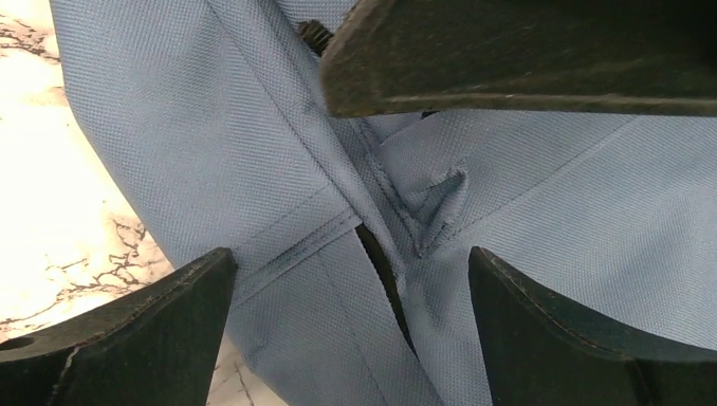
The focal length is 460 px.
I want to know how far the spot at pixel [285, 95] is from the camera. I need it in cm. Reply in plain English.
Relative to the camera, the spot at pixel [285, 95] sits at a depth of 14.0 cm.
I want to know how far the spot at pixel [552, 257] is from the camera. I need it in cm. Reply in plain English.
Relative to the camera, the spot at pixel [552, 257] sits at a depth of 16.7 cm.
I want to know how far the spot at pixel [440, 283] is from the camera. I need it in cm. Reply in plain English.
Relative to the camera, the spot at pixel [440, 283] sits at a depth of 15.7 cm.
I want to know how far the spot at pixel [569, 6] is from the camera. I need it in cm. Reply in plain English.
Relative to the camera, the spot at pixel [569, 6] sits at a depth of 7.9 cm.
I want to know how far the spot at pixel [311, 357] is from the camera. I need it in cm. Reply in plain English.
Relative to the camera, the spot at pixel [311, 357] sits at a depth of 15.4 cm.
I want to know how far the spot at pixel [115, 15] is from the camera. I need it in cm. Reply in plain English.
Relative to the camera, the spot at pixel [115, 15] sits at a depth of 13.4 cm.
